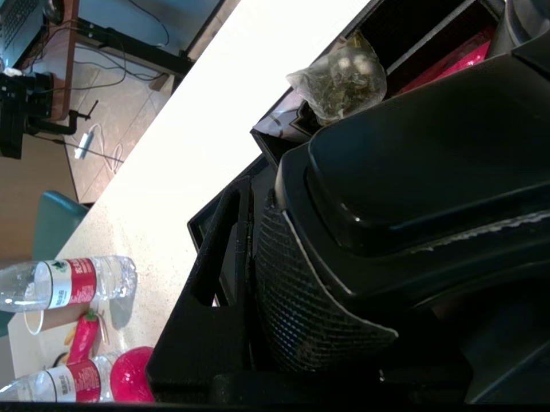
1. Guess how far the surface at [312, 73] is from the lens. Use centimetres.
22.8 cm.
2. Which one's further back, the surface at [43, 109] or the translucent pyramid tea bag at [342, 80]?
The surface at [43, 109].
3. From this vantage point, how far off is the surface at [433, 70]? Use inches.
9.3 in.
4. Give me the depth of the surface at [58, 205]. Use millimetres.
1379 mm.
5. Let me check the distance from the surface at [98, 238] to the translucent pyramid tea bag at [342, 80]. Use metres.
0.555 m.
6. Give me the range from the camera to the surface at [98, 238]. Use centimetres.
63.7 cm.
